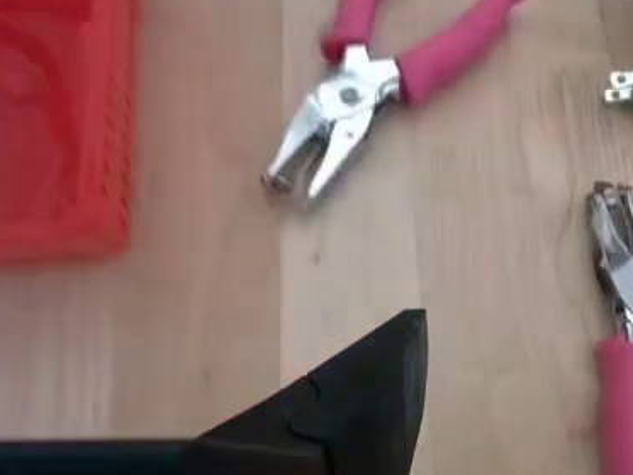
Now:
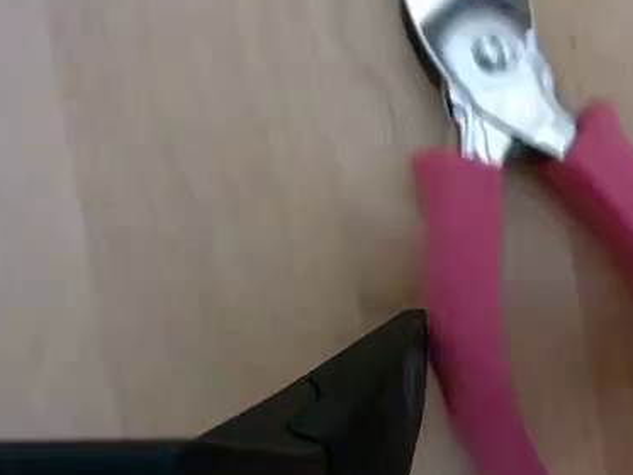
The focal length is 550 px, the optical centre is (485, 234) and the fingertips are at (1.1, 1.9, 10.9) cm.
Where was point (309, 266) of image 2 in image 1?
[539, 409]
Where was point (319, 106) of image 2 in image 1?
[548, 317]
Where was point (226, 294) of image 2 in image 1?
[496, 432]
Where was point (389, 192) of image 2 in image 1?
[582, 368]
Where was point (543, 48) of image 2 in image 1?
out of view
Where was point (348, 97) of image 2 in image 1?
[563, 313]
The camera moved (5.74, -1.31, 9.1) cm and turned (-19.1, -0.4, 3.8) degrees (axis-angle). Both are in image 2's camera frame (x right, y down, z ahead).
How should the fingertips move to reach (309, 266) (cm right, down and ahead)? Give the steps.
In image 1: (539, 409)
Lens distortion: small
Corrected for the turn = (539, 409) rotated by (19.1, 0.4, -3.8) degrees = (545, 216)
Shift in x = 545 - 309 = 236 px
Pixels from centre = 545 - 485 = 60 px
Depth = (focal length * move right - pixels from centre * move ahead) / shift = (550 * 5.74 - 60 * 9.1) / 236 = (3157 - 546) / 236 = 2611 / 236 = 11.1 cm
Right of the camera = (x - centre x) * depth / focal length = (309 - 485) * 11.1 / 550 = -3.6 cm
Down from the camera = (y - centre y) * depth / focal length = (266 - 234) * 11.1 / 550 = 0.6 cm
Offset = (right, down, depth) - fingertips = (-3.6, 0.6, 11.1) - (1.1, 1.9, 10.9) = (-4.7, -1.3, 0.2) cm
Is that point where the fingertips would close? maybe
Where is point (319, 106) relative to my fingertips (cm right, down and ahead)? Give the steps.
In image 1: (548, 317)
Lens distortion: small
Corrected for the turn = (548, 317) rotated by (19.1, 0.4, -3.8) degrees = (552, 127)
Shift in x = 552 - 319 = 233 px
Pixels from centre = 552 - 485 = 67 px
Depth = (focal length * move right - pixels from centre * move ahead) / shift = (550 * 5.74 - 67 * 9.1) / 233 = (3157 - 609.7) / 233 = 2547.3 / 233 = 10.9 cm
Right of the camera = (x - centre x) * depth / focal length = (319 - 485) * 10.9 / 550 = -3.3 cm
Down from the camera = (y - centre y) * depth / focal length = (106 - 234) * 10.9 / 550 = -2.5 cm
Offset = (right, down, depth) - fingertips = (-3.3, -2.5, 10.9) - (1.1, 1.9, 10.9) = (-4.4, -4.4, 0.0) cm
Is that point where the fingertips would close? no
